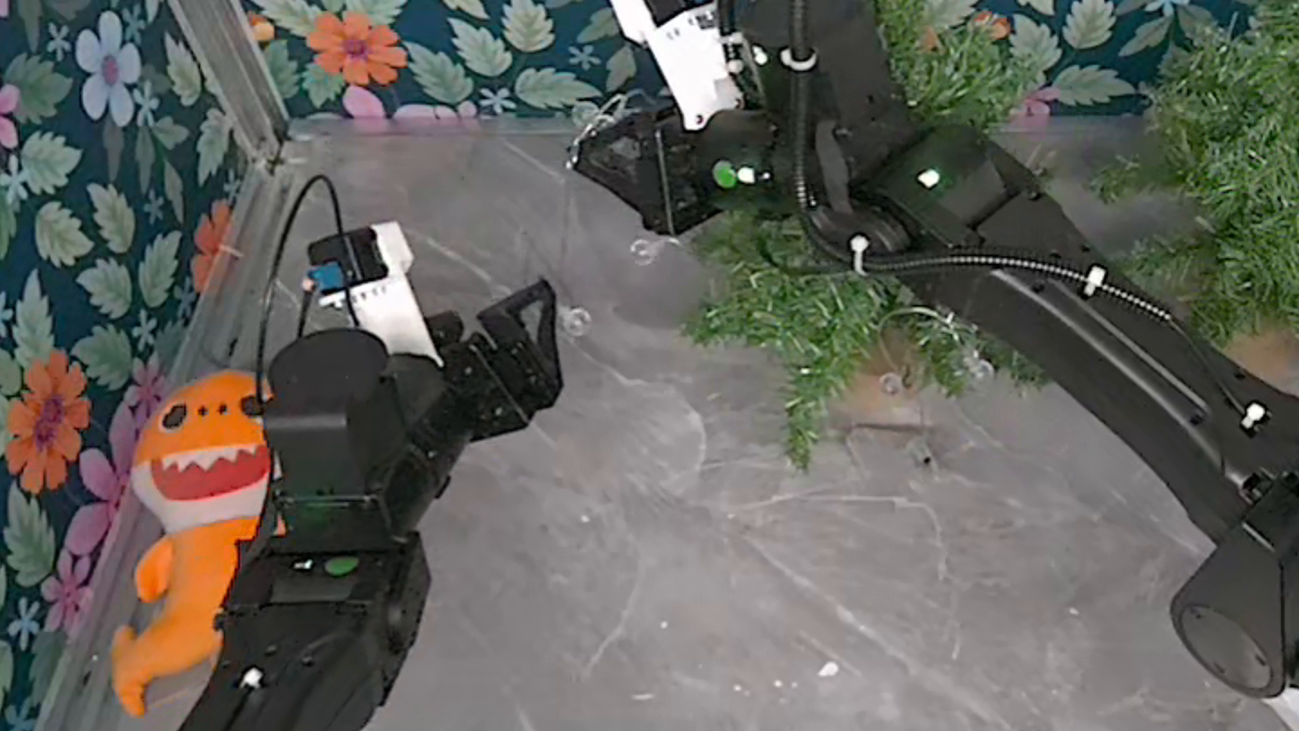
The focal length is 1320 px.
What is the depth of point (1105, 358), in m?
0.609
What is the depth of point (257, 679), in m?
0.552
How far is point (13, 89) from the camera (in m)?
0.913
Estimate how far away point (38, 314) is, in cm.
94.6
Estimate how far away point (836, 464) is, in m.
1.008
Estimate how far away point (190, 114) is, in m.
1.159
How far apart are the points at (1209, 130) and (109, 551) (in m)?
0.880
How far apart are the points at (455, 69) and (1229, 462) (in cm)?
86.0
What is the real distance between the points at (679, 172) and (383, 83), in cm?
60.7
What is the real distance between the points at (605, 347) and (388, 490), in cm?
42.3
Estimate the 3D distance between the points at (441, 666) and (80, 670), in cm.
27.9
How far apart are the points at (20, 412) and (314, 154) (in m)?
0.372
